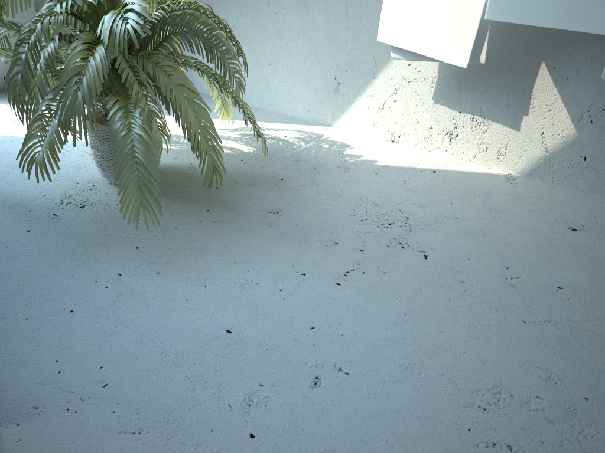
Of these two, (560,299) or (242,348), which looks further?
(560,299)

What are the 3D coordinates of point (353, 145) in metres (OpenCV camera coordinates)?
(0.25, -0.40, 2.56)

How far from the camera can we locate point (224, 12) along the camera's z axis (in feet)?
9.31

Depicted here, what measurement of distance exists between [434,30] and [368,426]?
1.54 meters

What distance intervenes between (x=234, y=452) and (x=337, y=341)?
42cm

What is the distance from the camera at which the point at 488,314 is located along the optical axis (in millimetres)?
1533

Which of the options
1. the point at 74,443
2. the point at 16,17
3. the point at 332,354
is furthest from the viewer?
the point at 16,17

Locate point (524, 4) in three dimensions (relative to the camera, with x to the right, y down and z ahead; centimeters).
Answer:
(71, -71, 166)

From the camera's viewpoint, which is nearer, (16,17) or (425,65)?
(425,65)

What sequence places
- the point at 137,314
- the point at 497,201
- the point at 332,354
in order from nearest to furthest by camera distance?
the point at 332,354
the point at 137,314
the point at 497,201

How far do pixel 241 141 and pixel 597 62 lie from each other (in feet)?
5.05

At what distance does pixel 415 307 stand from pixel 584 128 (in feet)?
3.75

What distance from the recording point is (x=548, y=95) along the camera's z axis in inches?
83.0

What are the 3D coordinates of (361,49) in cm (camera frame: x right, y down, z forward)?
(28, -84, 248)

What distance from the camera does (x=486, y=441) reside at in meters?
1.17

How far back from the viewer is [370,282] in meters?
1.65

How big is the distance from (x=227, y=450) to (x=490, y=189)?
1.56 metres

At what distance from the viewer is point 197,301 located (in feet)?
5.10

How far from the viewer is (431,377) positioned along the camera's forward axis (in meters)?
1.32

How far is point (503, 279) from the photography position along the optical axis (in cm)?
167

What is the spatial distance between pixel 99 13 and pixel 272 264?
1.06 meters

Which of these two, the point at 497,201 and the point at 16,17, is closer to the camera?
the point at 497,201

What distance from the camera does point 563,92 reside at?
2074 mm
